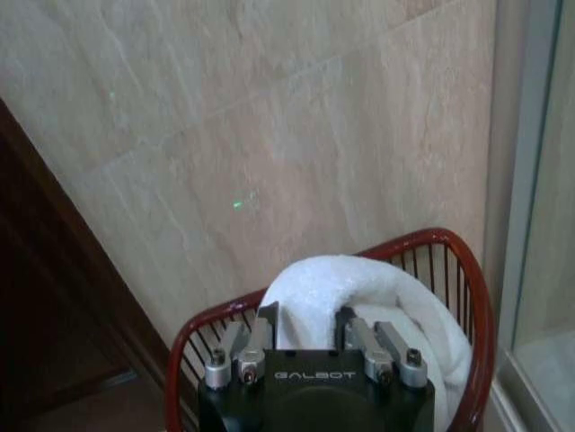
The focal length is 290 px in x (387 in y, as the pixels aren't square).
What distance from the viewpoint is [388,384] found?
0.398 ft

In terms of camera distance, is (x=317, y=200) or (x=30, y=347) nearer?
(x=317, y=200)

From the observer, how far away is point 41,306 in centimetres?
53.0

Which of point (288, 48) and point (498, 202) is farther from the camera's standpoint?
point (498, 202)

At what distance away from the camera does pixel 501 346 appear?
0.379 meters

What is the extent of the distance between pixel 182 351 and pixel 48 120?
0.253 meters

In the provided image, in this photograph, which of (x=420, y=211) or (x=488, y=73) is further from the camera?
(x=420, y=211)

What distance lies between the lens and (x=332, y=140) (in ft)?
1.005

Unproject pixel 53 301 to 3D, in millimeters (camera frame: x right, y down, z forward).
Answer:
(-439, 109, 526)

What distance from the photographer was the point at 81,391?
25.26 inches

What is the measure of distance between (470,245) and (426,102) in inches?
6.35

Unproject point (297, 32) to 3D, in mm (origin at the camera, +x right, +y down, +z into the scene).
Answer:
(5, -129, 264)

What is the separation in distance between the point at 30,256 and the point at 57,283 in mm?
53

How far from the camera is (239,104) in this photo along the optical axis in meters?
0.290

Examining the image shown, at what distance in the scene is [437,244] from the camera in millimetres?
350

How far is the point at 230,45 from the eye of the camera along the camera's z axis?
0.267m

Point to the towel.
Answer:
(359, 278)

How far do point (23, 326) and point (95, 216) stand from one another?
0.381 metres
